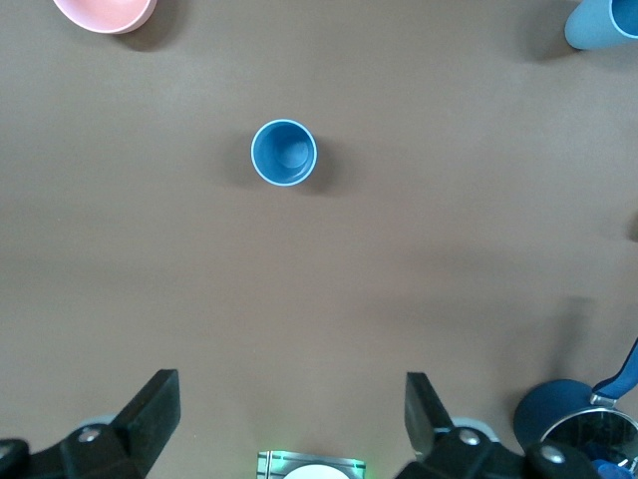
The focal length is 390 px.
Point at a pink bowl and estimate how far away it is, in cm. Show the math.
Location: (96, 15)
Endpoints: (67, 16), (149, 16)
Apparent size = 149 - 67 = 82 px
Actual size: about 9.8 cm
Distance from the camera = focal length * actual size / apparent size = 390 * 9.8 / 82 = 46.6 cm
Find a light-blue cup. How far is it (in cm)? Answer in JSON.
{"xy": [284, 147], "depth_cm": 56.0}
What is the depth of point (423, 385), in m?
0.133
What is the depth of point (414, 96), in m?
0.542
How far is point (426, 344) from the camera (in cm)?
63.7
